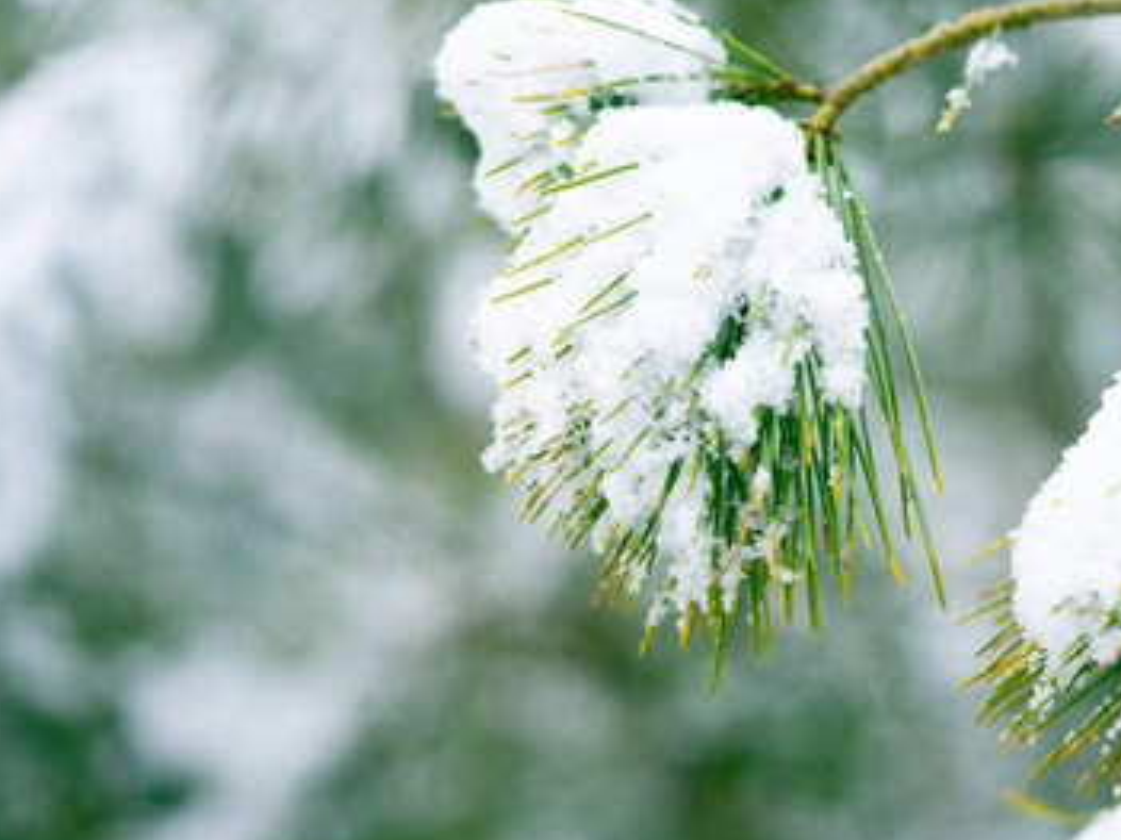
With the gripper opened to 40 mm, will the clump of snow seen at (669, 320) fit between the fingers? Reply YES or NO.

NO

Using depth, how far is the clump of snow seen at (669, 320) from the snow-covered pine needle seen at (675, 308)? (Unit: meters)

0.003 m

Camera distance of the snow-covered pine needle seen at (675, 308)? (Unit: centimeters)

27.9 cm

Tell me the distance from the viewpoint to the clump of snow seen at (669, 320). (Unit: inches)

10.9 in

